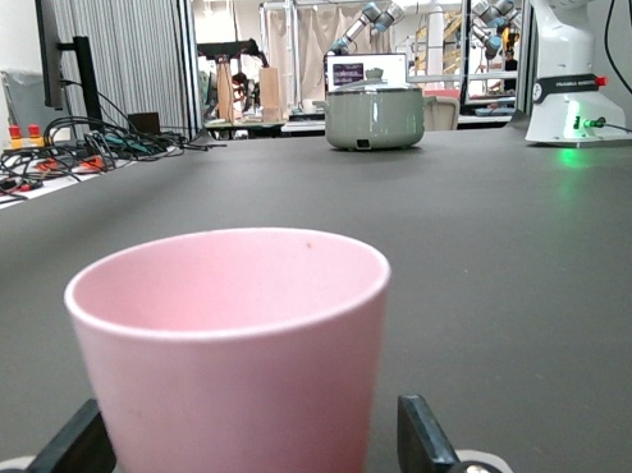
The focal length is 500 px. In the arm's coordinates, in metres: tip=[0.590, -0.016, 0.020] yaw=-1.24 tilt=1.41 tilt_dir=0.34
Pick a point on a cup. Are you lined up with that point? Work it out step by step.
Cup: at (230, 341)
Going straight down, the gripper lands at: (259, 431)
Error right in the image ≈ 0.004 m
Error up in the image ≈ -0.065 m, after correcting for the viewing angle (in raw pixels, the point is above the landing spot)
Image right, in the arm's axes = (cos(yaw), sin(yaw)) = (cos(-1.24), sin(-1.24)) = (0.325, -0.946)
Image up, in the arm's axes = (-sin(yaw), cos(yaw)) = (0.946, 0.325)
Move = error right * image right + error up * image up = 0.004 * (0.325, -0.946) + (-0.065) * (0.946, 0.325) = (-0.060, -0.025) m
New position = tip + move = (0.590, -0.016) + (-0.060, -0.025) = (0.530, -0.041) m
Distance to move = sqrt((-0.060)^2 + (-0.025)^2) = 0.065 m
Lined up (within 0.02 m)? 0.065 >= 0.02, so no
